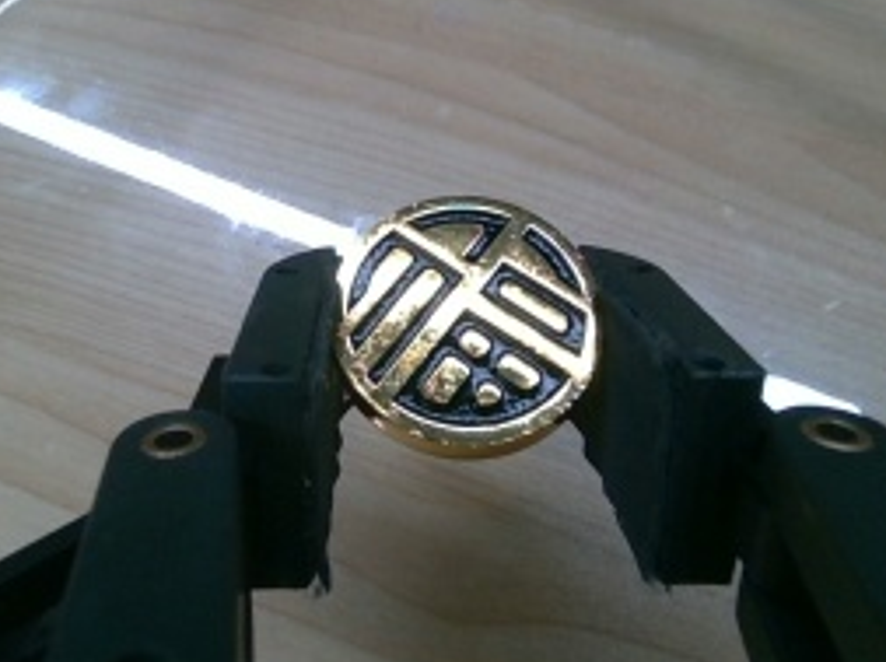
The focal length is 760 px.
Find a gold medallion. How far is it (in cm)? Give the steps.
Position in the image: (467, 334)
Edges: (467, 197), (467, 453)
Span in pixels = 453 - 197 = 256 px
True span ≈ 3.2 cm
Distance = focal length · true span / span in pixels = 760 · 3.2 / 256 = 9.5 cm
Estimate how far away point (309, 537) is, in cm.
7.3
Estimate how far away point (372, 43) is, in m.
0.19
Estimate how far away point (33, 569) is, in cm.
6.3
